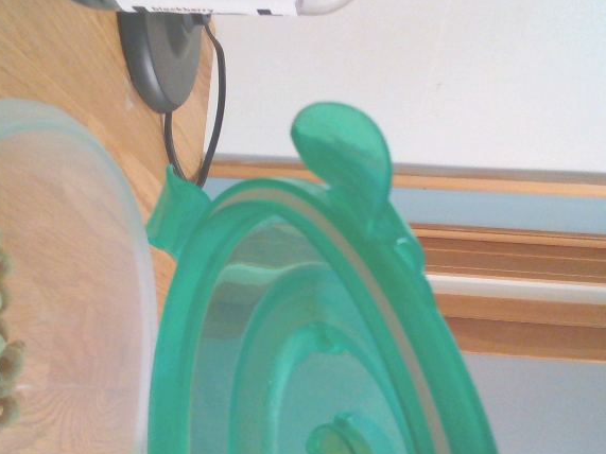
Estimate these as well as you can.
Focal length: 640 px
Q: Depth of point (534, 421) from the viewer?
A: 2.04 m
Q: Distance of point (592, 10) from the lens?
A: 0.61 m
Q: From this vantage point, how far off is point (136, 123)?
A: 0.43 m
Q: Give the depth of point (45, 55) relative to the camera.
A: 0.31 m
Q: Camera-to-point (601, 388) range?
A: 2.04 m
